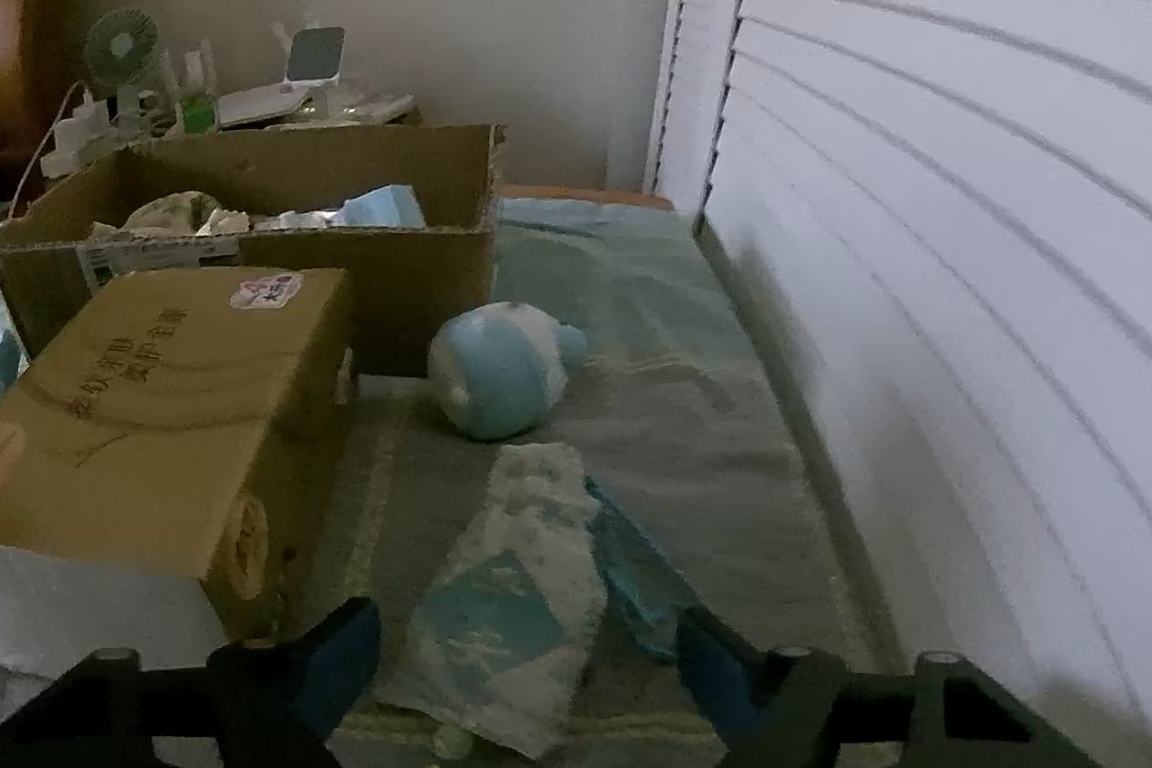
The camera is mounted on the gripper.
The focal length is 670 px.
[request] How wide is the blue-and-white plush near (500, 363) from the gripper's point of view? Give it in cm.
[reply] 4.5
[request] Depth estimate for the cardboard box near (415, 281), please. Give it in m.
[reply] 0.229
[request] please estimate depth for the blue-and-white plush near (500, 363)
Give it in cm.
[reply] 21.1
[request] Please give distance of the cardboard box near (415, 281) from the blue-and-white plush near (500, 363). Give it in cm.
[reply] 4.9
